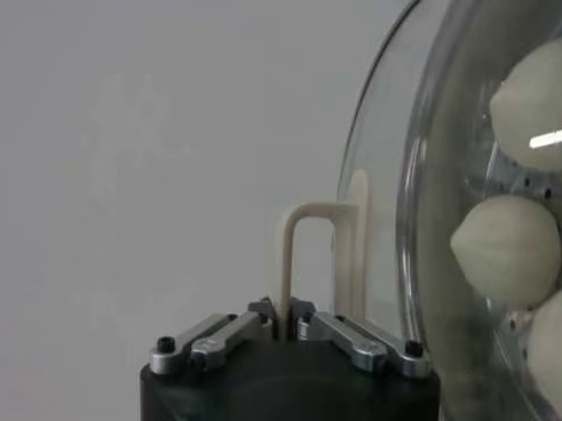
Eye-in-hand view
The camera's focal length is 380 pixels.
| the point at (x=137, y=215) distance from viewpoint | 20.3 in |
| the point at (x=55, y=349) z-depth | 19.6 in |
| excess range of the point at (x=314, y=135) relative to the point at (x=491, y=245) | 11.0 in |
| the point at (x=2, y=164) distance to camera | 20.6 in |
| the point at (x=41, y=97) z-depth | 20.9 in |
| the point at (x=124, y=303)–the point at (x=2, y=164) distance | 10.7 in |
